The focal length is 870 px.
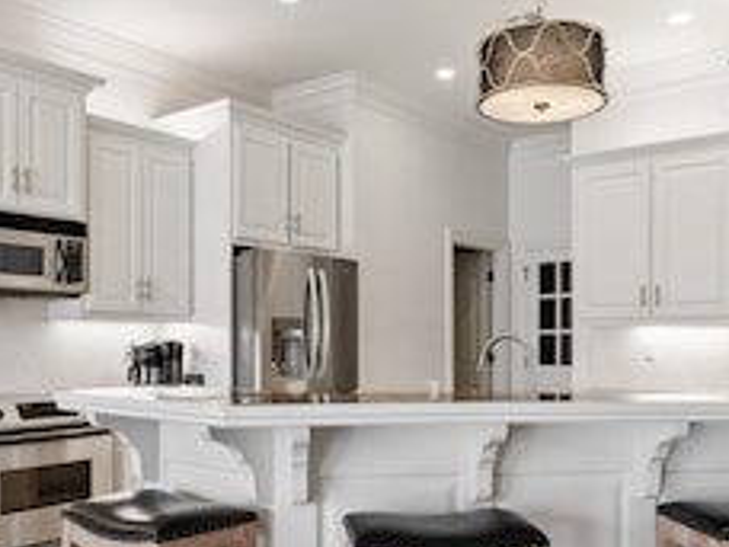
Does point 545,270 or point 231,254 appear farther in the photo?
point 545,270

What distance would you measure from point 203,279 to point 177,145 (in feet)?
2.51

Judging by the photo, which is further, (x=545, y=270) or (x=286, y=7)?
(x=545, y=270)

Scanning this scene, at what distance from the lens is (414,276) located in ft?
19.7

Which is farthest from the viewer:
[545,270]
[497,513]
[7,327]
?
[545,270]

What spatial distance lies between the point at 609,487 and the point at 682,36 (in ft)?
11.0

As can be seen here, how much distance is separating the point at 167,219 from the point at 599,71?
9.91 ft

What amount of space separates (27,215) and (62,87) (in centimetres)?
66

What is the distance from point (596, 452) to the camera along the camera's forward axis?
7.68 feet

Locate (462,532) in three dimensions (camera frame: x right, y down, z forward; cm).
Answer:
(22, 60, 193)

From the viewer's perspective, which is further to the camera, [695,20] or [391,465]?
[695,20]

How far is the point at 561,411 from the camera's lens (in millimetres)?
2016

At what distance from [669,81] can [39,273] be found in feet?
12.6

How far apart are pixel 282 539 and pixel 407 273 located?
12.6 ft

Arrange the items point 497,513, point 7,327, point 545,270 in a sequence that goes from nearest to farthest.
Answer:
1. point 497,513
2. point 7,327
3. point 545,270

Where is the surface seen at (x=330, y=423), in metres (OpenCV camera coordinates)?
(-0.08, 0.36, 2.02)

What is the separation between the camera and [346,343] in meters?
5.42

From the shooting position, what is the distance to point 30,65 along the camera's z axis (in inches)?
166

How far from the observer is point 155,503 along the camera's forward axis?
7.31 feet

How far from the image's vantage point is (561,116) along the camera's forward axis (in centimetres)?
262

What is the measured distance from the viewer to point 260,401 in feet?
7.07

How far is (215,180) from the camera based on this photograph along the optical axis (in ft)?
16.4

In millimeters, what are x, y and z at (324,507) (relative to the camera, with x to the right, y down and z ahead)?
(-101, 617, 2240)
